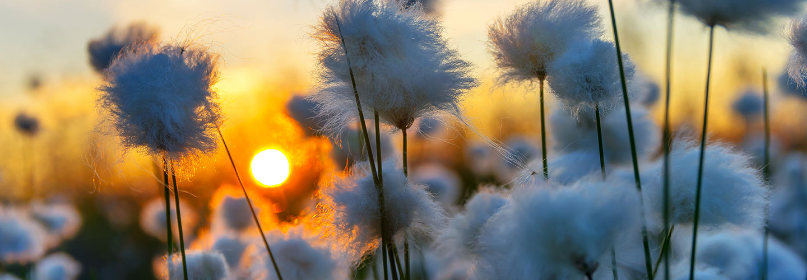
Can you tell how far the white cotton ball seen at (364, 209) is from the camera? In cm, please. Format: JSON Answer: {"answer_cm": 20.0}
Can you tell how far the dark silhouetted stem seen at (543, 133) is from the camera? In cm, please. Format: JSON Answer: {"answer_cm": 21.2}
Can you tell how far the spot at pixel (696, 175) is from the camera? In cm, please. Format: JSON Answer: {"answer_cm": 20.0}
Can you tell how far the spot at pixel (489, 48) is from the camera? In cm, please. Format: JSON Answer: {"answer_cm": 23.2}
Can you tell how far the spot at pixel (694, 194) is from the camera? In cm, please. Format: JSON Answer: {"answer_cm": 19.9}
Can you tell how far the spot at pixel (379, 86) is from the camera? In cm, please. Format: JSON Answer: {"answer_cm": 19.0}
